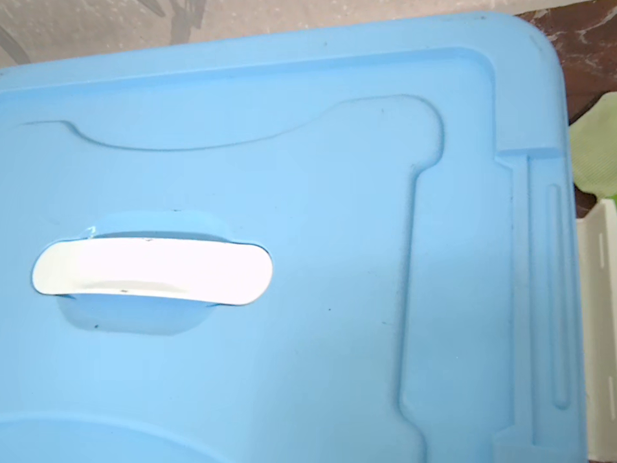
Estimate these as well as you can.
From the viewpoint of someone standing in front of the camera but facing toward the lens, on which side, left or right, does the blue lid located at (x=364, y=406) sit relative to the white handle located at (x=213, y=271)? left
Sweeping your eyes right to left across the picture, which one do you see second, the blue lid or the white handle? the white handle
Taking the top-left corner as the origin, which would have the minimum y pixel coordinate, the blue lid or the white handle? the white handle
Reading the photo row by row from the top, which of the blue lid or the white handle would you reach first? the white handle
